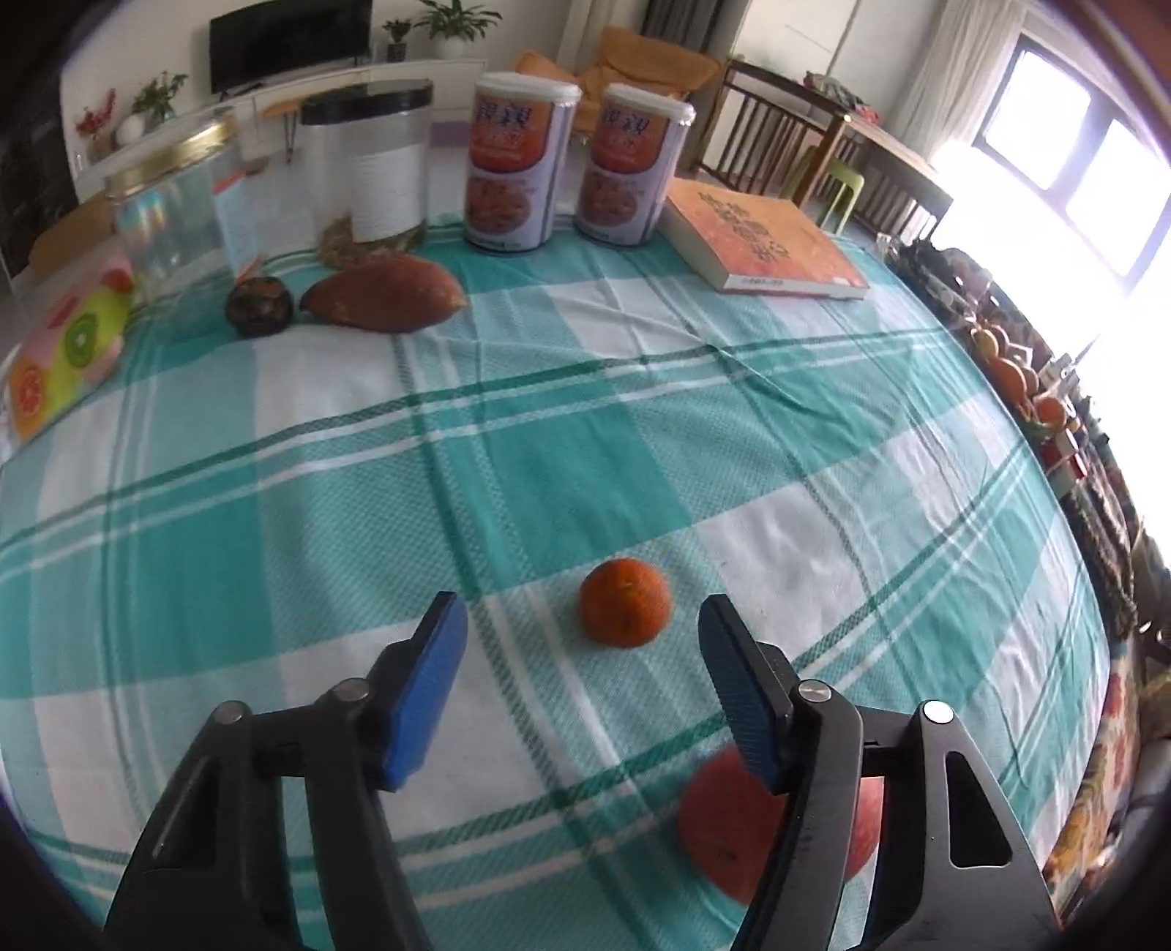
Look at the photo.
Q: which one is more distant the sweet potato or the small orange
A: the sweet potato
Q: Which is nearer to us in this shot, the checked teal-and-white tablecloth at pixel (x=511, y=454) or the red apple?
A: the red apple
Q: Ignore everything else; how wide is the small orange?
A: 1.3 in
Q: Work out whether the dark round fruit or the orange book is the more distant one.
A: the orange book
